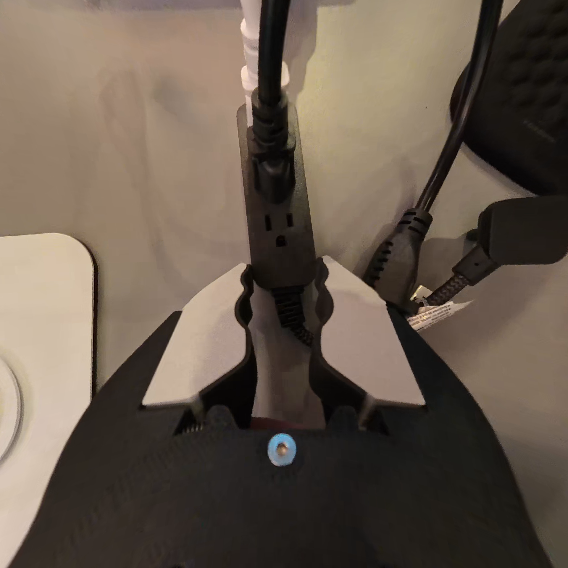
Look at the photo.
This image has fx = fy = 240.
the spot at pixel (240,202) distance from viewpoint: 16.9 centimeters
the spot at pixel (398,166) distance from viewpoint: 16.9 centimeters
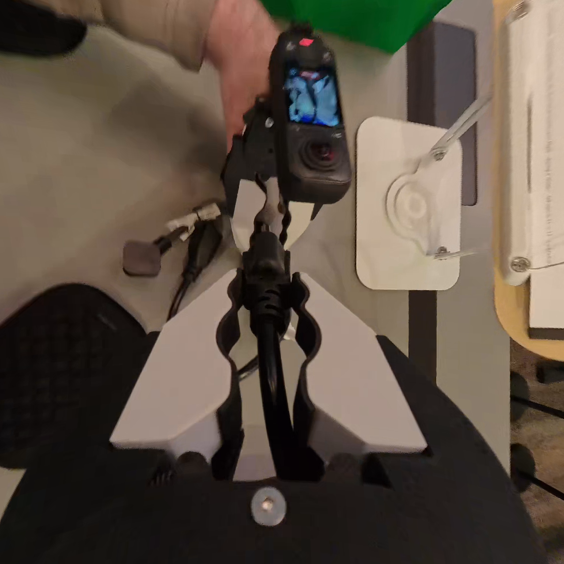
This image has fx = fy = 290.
the spot at pixel (131,179) distance from viewpoint: 32.2 centimeters
the spot at pixel (451,82) distance from viewpoint: 46.2 centimeters
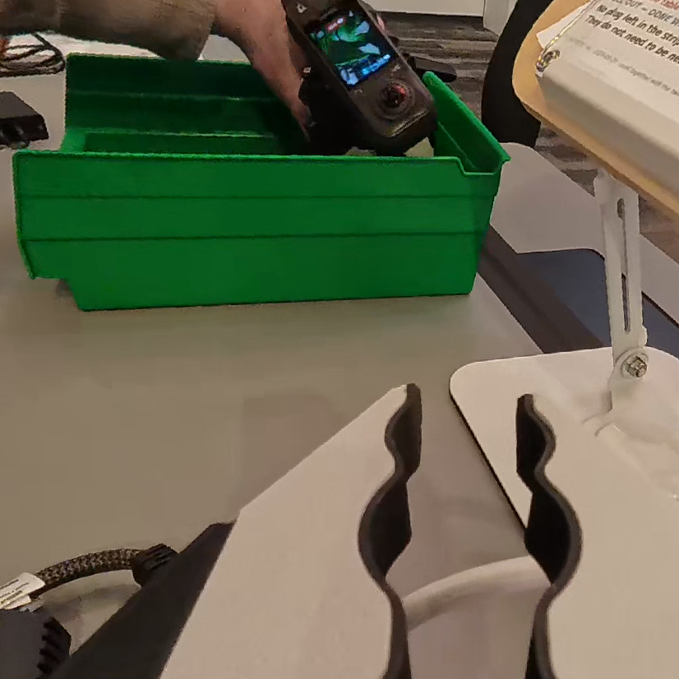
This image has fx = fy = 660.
the spot at pixel (182,245) distance from viewpoint: 45.3 centimeters
the spot at pixel (65,156) distance from viewpoint: 41.5 centimeters
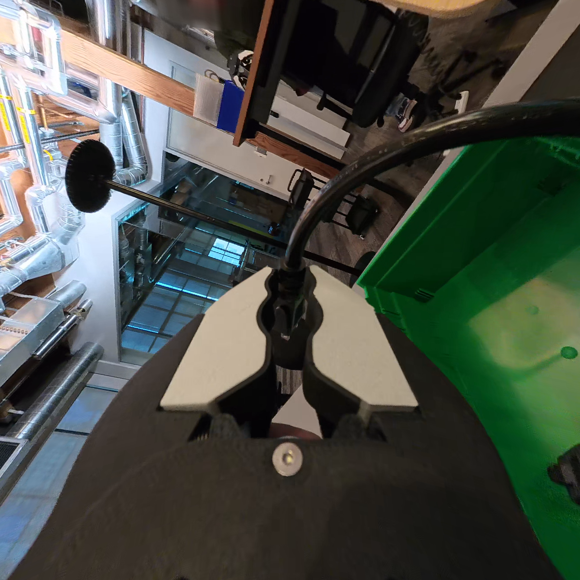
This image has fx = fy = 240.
the spot at pixel (236,409) distance from viewpoint: 6.6 centimeters
the spot at pixel (497,37) distance from viewpoint: 138.3 centimeters
